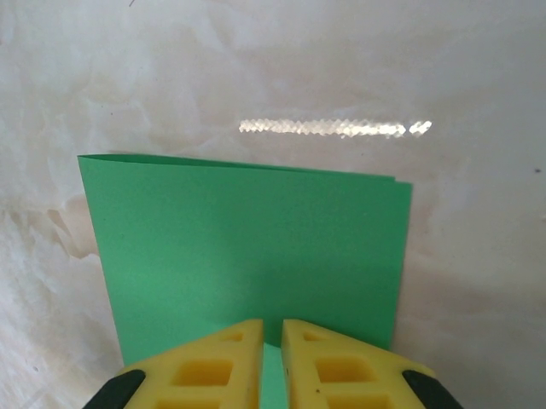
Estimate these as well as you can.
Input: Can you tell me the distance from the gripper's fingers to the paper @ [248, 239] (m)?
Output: 0.03 meters
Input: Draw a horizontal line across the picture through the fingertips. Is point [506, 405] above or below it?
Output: below
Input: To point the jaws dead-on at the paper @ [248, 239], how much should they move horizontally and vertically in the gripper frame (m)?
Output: 0.01 meters to the left, 0.03 meters up
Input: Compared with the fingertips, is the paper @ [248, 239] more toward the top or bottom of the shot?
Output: top
